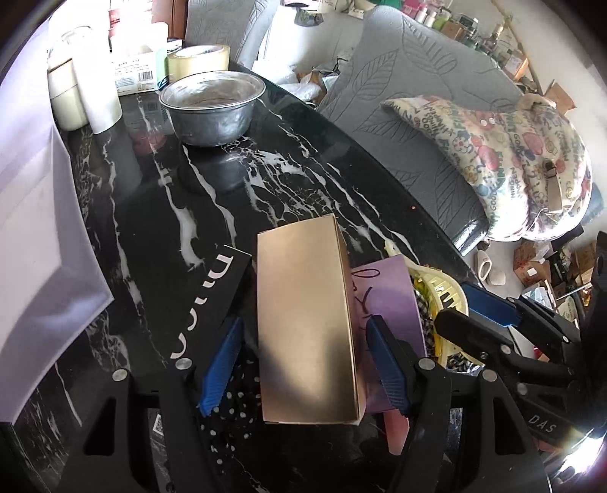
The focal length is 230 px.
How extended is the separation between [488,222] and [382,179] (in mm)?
204

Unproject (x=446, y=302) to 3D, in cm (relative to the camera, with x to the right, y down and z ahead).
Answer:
(9.4, 3.0, 12.9)

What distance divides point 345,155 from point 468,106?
267 millimetres

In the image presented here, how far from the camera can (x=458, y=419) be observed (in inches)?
4.98

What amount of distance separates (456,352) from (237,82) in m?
0.30

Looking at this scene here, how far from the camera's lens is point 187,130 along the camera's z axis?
16.2 centimetres

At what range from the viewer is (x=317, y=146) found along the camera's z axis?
22.5 centimetres

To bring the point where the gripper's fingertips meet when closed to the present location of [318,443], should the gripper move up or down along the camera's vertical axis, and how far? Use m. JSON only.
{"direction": "down", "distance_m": 0.080}

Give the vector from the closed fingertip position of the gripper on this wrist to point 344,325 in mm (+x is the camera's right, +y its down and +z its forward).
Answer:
(18, -6, -37)

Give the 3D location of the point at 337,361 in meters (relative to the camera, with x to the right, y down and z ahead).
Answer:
(0.014, 0.042, 0.087)

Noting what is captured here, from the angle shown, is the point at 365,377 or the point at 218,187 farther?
the point at 218,187

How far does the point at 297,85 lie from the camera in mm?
1389

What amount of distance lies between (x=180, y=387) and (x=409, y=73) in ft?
1.58

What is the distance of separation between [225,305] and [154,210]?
10.7 cm

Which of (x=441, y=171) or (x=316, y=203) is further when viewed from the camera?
(x=441, y=171)

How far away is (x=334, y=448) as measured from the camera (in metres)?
0.11

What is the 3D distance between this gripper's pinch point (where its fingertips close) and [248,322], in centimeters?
3.3

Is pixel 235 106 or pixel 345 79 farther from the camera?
pixel 345 79

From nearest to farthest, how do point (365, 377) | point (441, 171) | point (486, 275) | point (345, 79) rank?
point (365, 377) < point (441, 171) < point (345, 79) < point (486, 275)

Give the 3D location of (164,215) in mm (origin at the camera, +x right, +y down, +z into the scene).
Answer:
(-106, -32, 154)

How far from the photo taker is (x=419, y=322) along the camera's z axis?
0.11 meters

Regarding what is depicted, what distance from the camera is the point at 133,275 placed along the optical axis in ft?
0.42

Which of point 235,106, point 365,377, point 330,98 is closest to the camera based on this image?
point 365,377

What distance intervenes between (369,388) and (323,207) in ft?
0.46

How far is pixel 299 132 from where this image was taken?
0.758ft

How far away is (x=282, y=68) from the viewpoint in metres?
1.43

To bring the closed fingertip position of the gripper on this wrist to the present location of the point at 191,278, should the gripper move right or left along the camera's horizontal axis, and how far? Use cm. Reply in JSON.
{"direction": "left", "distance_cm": 7.2}
